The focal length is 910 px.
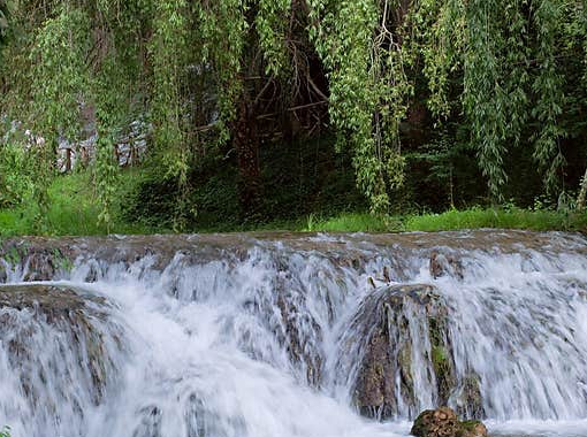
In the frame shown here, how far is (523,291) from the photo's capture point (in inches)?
348

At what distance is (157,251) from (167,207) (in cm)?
829

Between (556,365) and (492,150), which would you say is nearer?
(556,365)

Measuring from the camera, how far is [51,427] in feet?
22.6

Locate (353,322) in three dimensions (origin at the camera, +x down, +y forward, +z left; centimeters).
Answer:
(96, 826, -55)

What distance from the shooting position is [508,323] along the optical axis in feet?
27.2

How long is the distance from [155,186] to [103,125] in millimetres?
7225

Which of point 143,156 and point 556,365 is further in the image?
point 143,156

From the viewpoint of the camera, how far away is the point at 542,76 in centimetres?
1158

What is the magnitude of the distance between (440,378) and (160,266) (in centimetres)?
305

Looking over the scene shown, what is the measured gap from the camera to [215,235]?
1052 centimetres

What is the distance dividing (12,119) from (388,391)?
513 centimetres

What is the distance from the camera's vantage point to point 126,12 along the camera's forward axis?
1110 centimetres

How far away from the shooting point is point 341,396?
7753mm

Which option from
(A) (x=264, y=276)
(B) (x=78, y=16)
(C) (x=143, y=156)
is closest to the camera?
(A) (x=264, y=276)

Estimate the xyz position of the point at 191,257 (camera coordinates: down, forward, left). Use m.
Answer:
(0.39, 9.07, 1.02)

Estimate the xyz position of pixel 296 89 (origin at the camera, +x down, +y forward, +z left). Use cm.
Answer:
(-221, 1569, -5)

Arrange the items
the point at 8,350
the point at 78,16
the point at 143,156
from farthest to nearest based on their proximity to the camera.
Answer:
the point at 143,156 → the point at 78,16 → the point at 8,350

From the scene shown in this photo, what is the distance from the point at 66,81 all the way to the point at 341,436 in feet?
17.5

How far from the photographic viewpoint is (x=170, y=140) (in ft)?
37.5

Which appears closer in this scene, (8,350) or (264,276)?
(8,350)

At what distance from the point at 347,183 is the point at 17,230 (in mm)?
5729

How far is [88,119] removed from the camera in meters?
12.2
